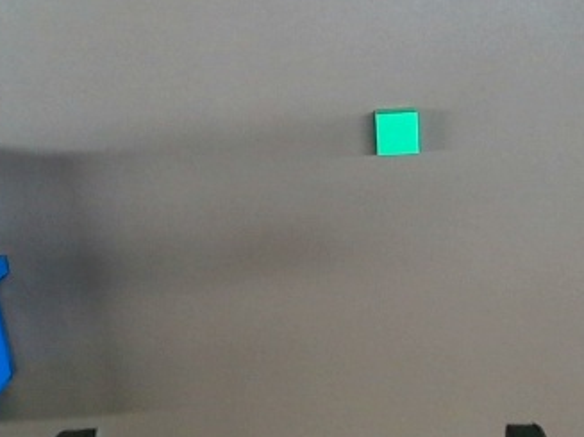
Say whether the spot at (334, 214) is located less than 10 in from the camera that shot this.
nope
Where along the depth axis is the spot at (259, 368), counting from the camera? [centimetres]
Roughly 69.2 cm from the viewpoint.
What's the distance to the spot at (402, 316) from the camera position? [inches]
The spot at (402, 316) sits about 25.8 in away.
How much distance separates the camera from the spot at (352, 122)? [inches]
It's 23.9 in away.
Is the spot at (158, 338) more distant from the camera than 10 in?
yep
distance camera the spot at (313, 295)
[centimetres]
Around 66.2 cm.
